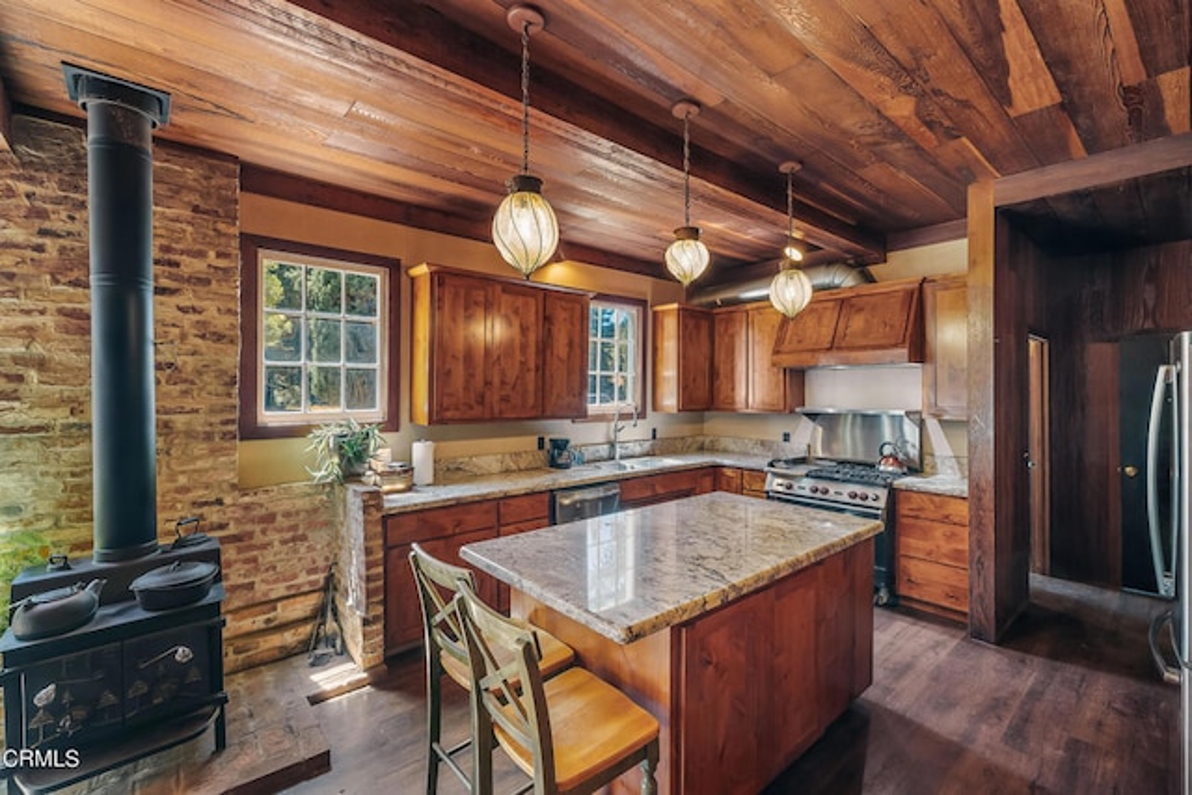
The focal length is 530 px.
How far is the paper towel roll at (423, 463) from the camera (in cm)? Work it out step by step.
Edges: (423, 440), (422, 486)
Physical span ≈ 30.4 cm
Span in the image = sqrt((423 - 422)^2 + (486 - 440)^2) = 46 px
Distance from the camera = focal length * physical span / span in the image = 530 * 30.4 / 46 = 350.3 cm
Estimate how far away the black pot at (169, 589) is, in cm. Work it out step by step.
Edges: (135, 600), (219, 570)
Physical span ≈ 35.4 cm
Span in the image = sqrt((219 - 135)^2 + (600 - 570)^2) = 89 px
Distance from the camera = focal length * physical span / span in the image = 530 * 35.4 / 89 = 210.8 cm
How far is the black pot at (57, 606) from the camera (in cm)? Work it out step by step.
Edges: (9, 624), (99, 601)
Physical span ≈ 33.1 cm
Span in the image = sqrt((99 - 9)^2 + (624 - 601)^2) = 93 px
Distance from the camera = focal length * physical span / span in the image = 530 * 33.1 / 93 = 188.6 cm
